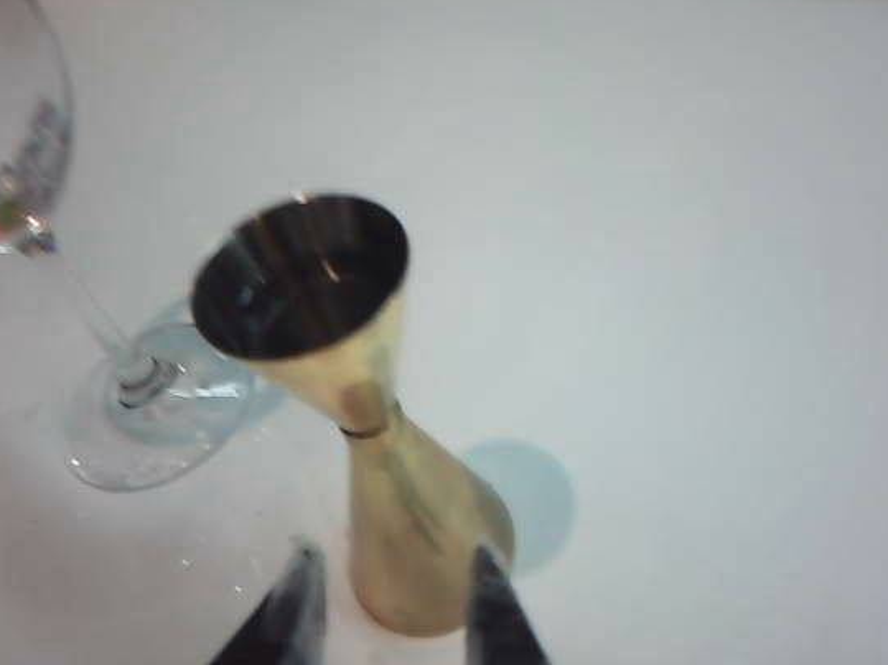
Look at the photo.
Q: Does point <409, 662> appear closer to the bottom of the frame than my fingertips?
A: Yes
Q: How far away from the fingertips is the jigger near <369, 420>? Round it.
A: About 0.07 meters
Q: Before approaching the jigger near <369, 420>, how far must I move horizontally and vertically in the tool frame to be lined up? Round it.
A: Left: 0.01 meters and down: 0.03 meters
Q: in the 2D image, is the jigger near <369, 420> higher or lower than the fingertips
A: Higher
